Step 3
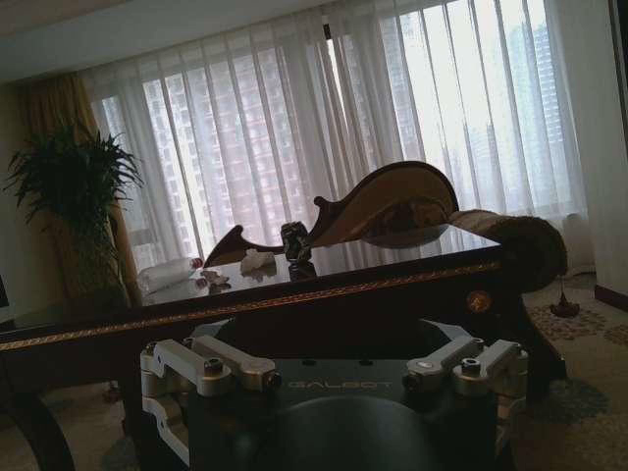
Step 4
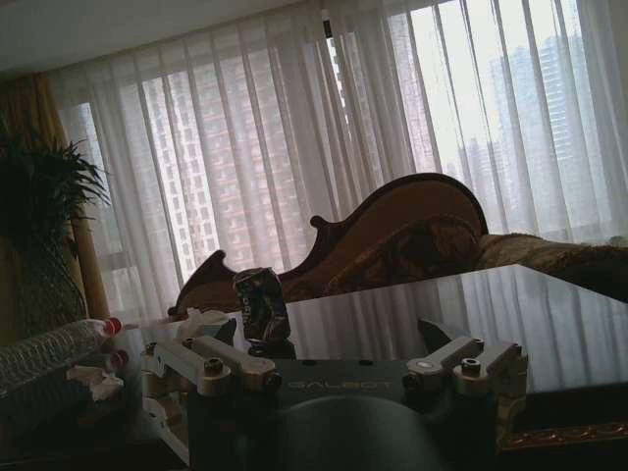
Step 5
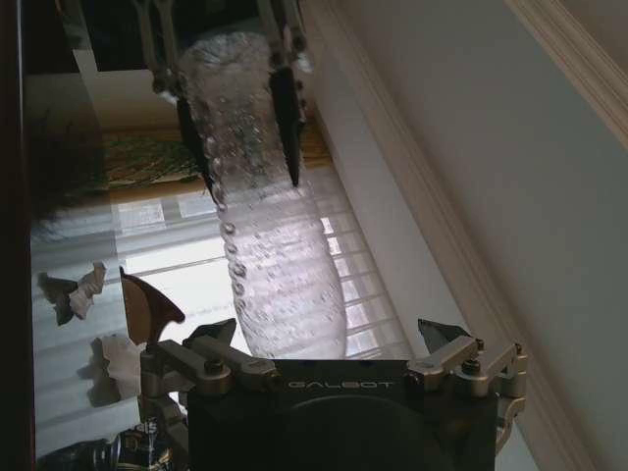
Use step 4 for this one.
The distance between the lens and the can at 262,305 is 0.5 m.
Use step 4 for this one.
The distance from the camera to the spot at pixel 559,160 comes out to 2.3 m.
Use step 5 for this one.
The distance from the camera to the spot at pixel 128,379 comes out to 0.5 m.
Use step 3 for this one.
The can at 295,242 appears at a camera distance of 0.9 m.
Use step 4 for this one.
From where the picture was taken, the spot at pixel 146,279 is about 2.7 m away.
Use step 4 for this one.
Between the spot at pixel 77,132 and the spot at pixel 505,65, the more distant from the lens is the spot at pixel 77,132.
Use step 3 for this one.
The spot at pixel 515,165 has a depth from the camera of 2.8 m.
